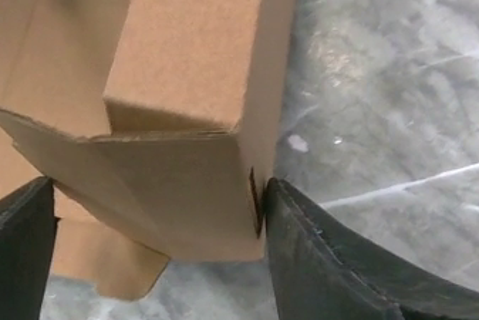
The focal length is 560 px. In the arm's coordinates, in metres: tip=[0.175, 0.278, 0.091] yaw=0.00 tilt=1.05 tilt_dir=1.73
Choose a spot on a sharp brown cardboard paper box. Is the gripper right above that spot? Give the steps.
Sharp brown cardboard paper box: at (125, 54)
Going straight down, the gripper lands at: (157, 191)
Offset right in the picture ≈ 0.009 m (measured parallel to the ground, though from here the point appears left of the landing spot)
Offset up in the picture ≈ 0.024 m
Picture right, in the arm's axes = (cos(yaw), sin(yaw)) = (cos(0.00), sin(0.00)) = (1.000, 0.000)
Picture up, in the arm's axes = (-sin(yaw), cos(yaw)) = (0.000, 1.000)
Move = offset right × picture right + offset up × picture up = 0.009 × (1.000, 0.000) + 0.024 × (0.000, 1.000) = (0.009, 0.024) m
New position = tip + move = (0.175, 0.278) + (0.009, 0.024) = (0.184, 0.302) m
Length of the move = √(0.009² + 0.024²) = 0.026 m
Lined up (within 0.02 m)? 0.026 ≥ 0.02, so no
